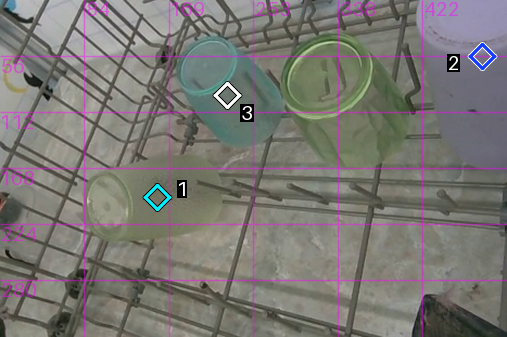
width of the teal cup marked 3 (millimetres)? 65
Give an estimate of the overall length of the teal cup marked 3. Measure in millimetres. 114
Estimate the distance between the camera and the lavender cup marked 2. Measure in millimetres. 195
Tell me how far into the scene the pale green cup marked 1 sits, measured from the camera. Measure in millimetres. 353
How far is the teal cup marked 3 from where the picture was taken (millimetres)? 346
